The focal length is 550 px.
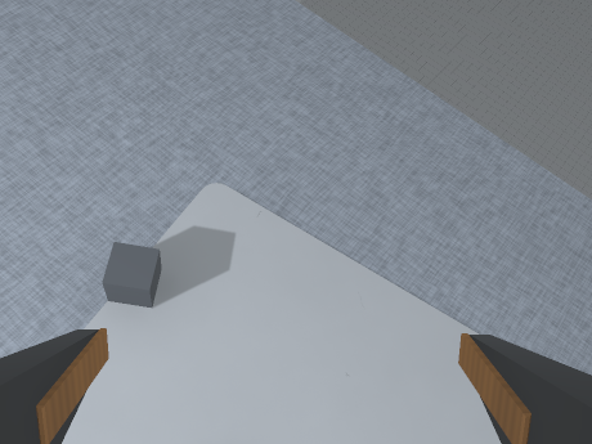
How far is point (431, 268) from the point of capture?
14.79 inches

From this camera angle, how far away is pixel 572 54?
1722 mm

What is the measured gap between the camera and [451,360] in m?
0.34

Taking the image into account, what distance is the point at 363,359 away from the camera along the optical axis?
0.33 metres

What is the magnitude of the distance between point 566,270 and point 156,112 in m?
0.31

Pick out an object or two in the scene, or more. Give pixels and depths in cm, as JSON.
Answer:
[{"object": "block", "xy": [133, 274], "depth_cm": 30.8}]

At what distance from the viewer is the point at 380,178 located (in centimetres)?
40.8

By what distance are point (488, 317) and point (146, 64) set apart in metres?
0.31

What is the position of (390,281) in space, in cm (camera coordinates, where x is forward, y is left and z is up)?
(36.5, -6.2, -3.9)

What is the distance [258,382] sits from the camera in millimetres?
315

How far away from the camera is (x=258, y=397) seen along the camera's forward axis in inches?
12.24

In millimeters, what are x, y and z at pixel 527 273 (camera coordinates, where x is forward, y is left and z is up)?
(387, -159, -36)

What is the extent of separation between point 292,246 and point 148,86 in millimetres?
166

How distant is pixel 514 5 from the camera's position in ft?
5.90
